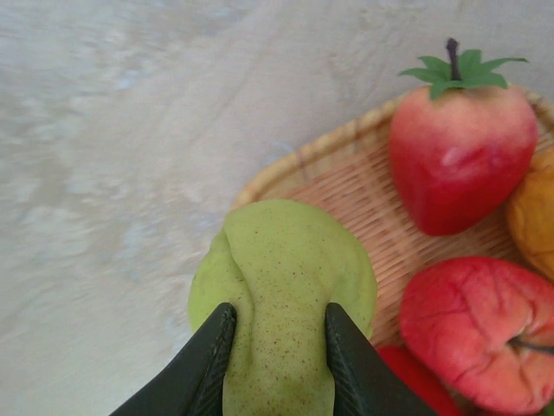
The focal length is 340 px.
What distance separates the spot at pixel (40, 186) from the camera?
0.203 metres
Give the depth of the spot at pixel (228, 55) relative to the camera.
0.208 metres
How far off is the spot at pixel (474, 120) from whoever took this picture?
0.133 metres
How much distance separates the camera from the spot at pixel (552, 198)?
0.132 metres
